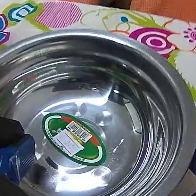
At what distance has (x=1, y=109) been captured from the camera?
0.553ft

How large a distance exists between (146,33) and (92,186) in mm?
189

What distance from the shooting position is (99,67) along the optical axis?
0.582 ft

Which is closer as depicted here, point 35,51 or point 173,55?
point 35,51

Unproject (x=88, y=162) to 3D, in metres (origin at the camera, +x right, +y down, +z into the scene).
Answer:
(-0.006, 0.042, 0.166)

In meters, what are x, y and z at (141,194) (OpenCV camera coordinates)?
(0.021, 0.048, 0.122)

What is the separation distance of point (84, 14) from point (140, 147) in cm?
20.2

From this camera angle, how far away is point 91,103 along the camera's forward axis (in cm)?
18.0

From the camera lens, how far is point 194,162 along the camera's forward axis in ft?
0.404

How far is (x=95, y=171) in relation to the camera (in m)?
0.158

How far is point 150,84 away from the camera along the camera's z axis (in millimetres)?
163

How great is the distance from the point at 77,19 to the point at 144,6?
1.442ft

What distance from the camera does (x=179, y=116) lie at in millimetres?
139

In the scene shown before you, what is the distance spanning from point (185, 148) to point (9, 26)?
0.809ft

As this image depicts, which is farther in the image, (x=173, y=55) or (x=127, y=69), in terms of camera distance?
(x=173, y=55)

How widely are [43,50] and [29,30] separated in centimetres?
12.1

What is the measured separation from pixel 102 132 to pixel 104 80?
36mm

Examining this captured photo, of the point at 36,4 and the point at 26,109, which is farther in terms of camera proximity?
the point at 36,4

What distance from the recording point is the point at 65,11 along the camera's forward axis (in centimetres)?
30.8

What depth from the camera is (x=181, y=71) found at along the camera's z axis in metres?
0.241

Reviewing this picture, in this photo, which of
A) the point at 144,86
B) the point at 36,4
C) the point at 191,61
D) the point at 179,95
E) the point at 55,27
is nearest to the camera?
the point at 179,95

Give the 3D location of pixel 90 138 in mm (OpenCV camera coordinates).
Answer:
(-5, 28, 176)

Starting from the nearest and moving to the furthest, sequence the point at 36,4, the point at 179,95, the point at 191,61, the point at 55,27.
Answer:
the point at 179,95, the point at 191,61, the point at 55,27, the point at 36,4
